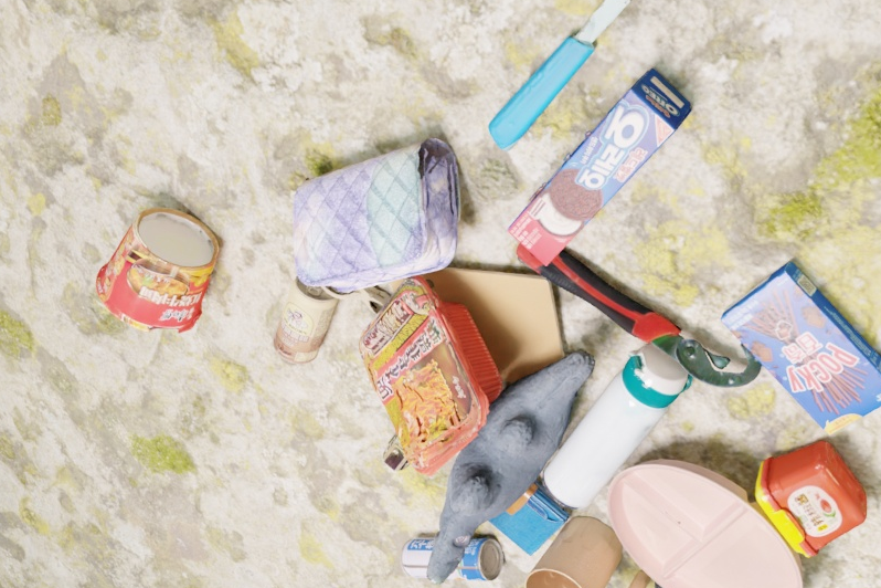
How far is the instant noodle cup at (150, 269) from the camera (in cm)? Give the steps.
Endpoints: (174, 209), (136, 327)
True size ≈ 15.7 cm
Apparent size = √((174 - 136)² + (327 - 209)²) = 124 px
Focal length ≈ 1010 px
Distance = focal length · true size / apparent size = 1010 · 15.7 / 124 = 127.9 cm
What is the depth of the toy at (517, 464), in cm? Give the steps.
Endpoints: (584, 350), (427, 575)
True size ≈ 30.3 cm
Apparent size = √((584 - 427)² + (575 - 350)²) = 274 px
Distance = focal length · true size / apparent size = 1010 · 30.3 / 274 = 111.7 cm
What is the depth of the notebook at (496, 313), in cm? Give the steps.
Endpoints: (450, 267), (532, 374)
True size ≈ 15.0 cm
Apparent size = √((532 - 450)² + (374 - 267)²) = 135 px
Distance = focal length · true size / apparent size = 1010 · 15.0 / 135 = 112.2 cm
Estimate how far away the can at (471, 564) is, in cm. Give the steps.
Endpoints: (401, 558), (504, 558)
True size ≈ 13.5 cm
Apparent size = 504 - 401 = 103 px
Distance = focal length · true size / apparent size = 1010 · 13.5 / 103 = 132.4 cm
